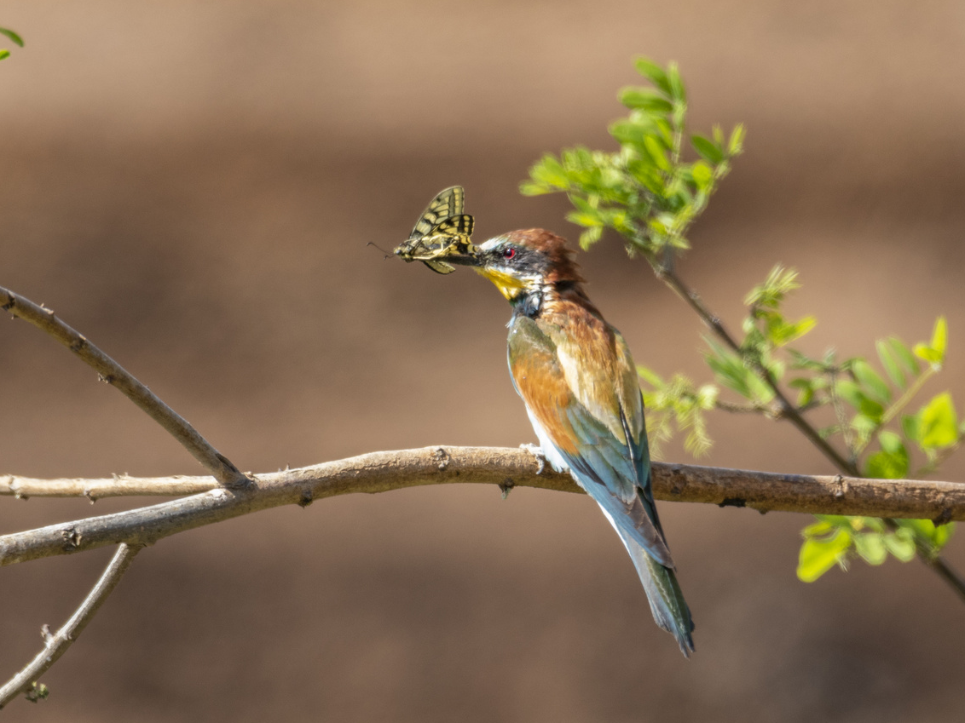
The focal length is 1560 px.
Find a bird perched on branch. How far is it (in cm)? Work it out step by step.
Position in the image: (580, 396)
Edges: (505, 235), (692, 648)
Size in pixels = √((692 − 505)² + (648 − 235)²) = 453 px
True size ≈ 23.5 cm
Depth = focal length × true size ÷ size in pixels = 1560 × 23.5 ÷ 453 = 80.9 cm
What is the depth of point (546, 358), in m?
0.832
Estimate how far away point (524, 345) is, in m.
0.842
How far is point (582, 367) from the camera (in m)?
0.817
